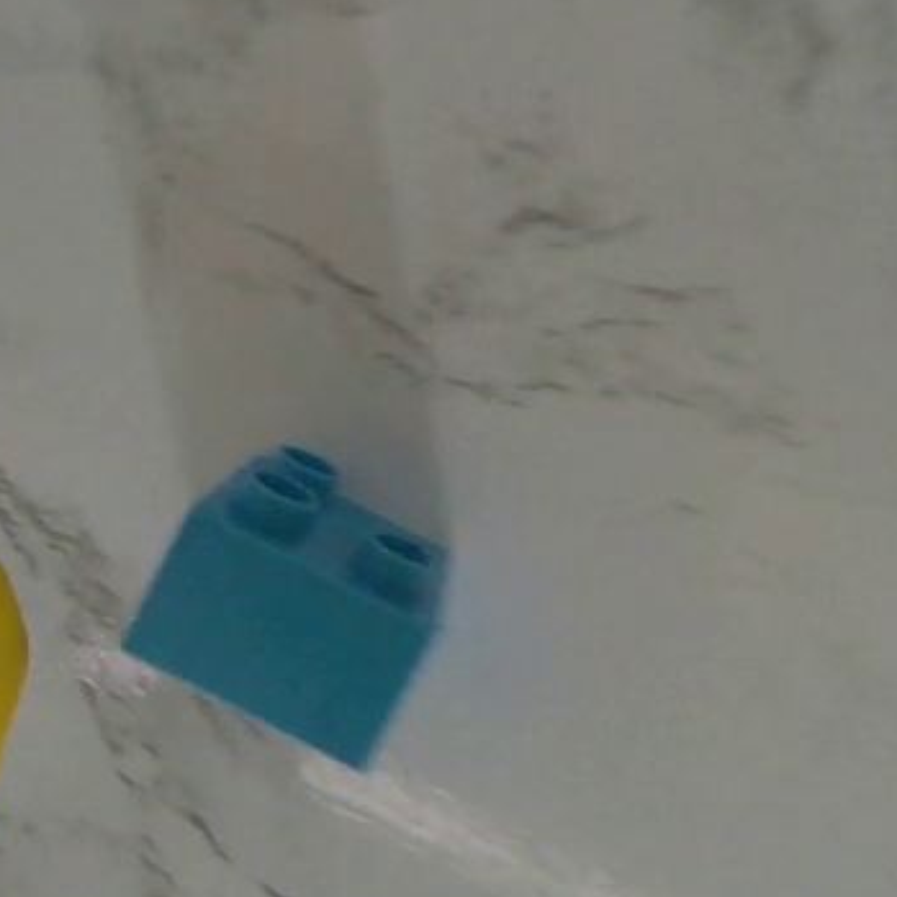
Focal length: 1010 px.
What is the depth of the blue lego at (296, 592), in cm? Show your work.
Real span ≈ 3.1 cm
Edge pixels: (181, 533), (422, 656)
Apparent span = √((422 − 181)² + (656 − 533)²) = 271 px
Distance = focal length × real span / apparent span = 1010 × 3.1 / 271 = 11.6 cm
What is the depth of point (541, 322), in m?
0.14
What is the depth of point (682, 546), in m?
0.14
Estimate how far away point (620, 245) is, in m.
0.14
